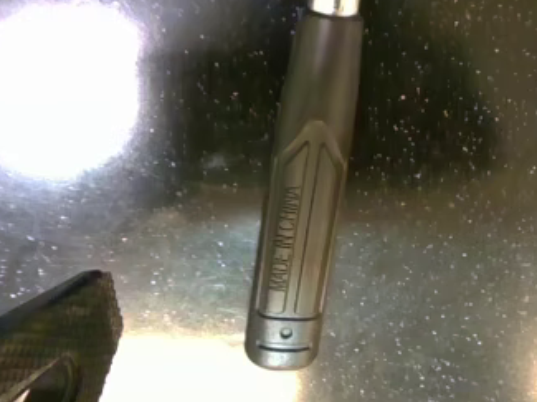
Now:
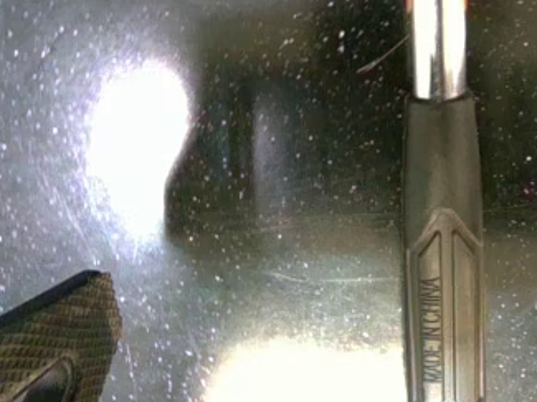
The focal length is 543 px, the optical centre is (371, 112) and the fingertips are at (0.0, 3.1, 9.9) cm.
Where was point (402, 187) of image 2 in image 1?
[281, 99]
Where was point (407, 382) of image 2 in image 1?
[252, 292]
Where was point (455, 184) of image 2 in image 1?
[331, 101]
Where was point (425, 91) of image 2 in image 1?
[320, 6]
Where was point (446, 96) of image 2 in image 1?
[338, 13]
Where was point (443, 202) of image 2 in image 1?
[317, 114]
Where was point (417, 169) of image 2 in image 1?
[298, 79]
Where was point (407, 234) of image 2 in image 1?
[278, 141]
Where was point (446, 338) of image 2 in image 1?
[297, 248]
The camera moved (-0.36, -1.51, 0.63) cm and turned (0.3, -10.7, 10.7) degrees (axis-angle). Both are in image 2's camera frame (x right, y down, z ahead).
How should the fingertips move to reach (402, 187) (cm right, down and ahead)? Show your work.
Same point in image 1: (281, 99)
Lens distortion: small
Without the rotation = (281, 99) rotated by (-0.3, 10.7, -10.7) degrees = (382, 109)
Parallax in y = 109 - 187 = -78 px
Pixels from centre = 109 - 112 = -3 px
Depth = (focal length * move down - pixels from centre * move ahead) / parallax = (543 * (-1.51) - (-3) * 0.63) / (-78) = (-819.93 - (-1.89)) / (-78) = -818.04 / (-78) = 10.5 cm
Right of the camera = (x - centre x) * depth / focal length = (402 - 371) * 10.5 / 543 = 0.6 cm
Down from the camera = (y - centre y) * depth / focal length = (187 - 112) * 10.5 / 543 = 1.5 cm
From the fingertips = (right, down, depth) - fingertips = (0.6, 1.5, 10.5) - (0.0, 3.1, 9.9) = (0.6, -1.6, 0.6) cm
If I closed now, would that point be between the fingertips? maybe
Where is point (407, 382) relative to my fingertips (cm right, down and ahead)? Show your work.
Same point in image 1: (252, 292)
Lens distortion: small
Without the rotation = (252, 292) rotated by (-0.3, 10.7, -10.7) degrees = (389, 301)
Parallax in y = 301 - 382 = -81 px
Pixels from centre = 301 - 112 = 189 px
Depth = (focal length * move down - pixels from centre * move ahead) / parallax = (543 * (-1.51) - 189 * 0.63) / (-81) = (-819.93 - 119.07) / (-81) = -939 / (-81) = 11.6 cm
Right of the camera = (x - centre x) * depth / focal length = (407 - 371) * 11.6 / 543 = 0.8 cm
Down from the camera = (y - centre y) * depth / focal length = (382 - 112) * 11.6 / 543 = 5.8 cm
From the fingertips = (right, down, depth) - fingertips = (0.8, 5.8, 11.6) - (0.0, 3.1, 9.9) = (0.8, 2.7, 1.7) cm
If I closed now, would that point be between the fingertips? no
